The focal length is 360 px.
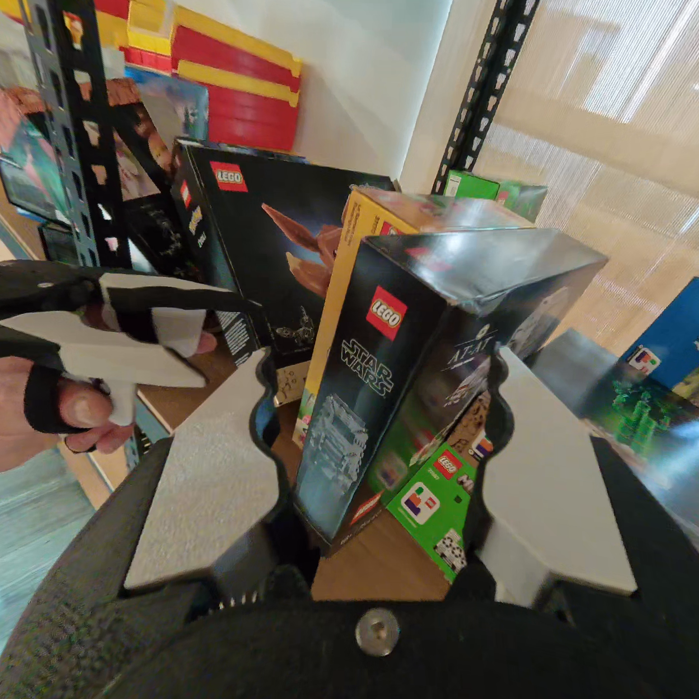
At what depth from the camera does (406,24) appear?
28.95 inches

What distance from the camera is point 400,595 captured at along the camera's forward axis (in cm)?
29.0

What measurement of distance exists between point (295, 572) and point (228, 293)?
0.243 m

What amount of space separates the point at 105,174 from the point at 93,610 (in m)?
0.381

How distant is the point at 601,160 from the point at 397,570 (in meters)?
0.661

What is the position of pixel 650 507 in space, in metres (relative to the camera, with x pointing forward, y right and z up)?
(0.064, 0.059, -0.031)

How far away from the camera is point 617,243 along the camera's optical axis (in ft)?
1.904

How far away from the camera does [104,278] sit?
26.7cm

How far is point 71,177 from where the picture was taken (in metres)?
0.319

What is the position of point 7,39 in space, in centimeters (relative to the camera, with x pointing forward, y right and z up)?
(42.2, -33.0, 30.0)

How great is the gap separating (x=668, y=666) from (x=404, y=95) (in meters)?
0.917

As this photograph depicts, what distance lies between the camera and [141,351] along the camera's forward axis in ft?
0.624

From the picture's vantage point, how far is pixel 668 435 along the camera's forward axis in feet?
0.996

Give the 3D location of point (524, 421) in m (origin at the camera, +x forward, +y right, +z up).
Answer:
(0.088, 0.045, -0.019)

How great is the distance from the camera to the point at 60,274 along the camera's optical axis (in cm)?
25.1

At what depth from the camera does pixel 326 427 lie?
24.0 cm

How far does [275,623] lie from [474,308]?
5.74 inches
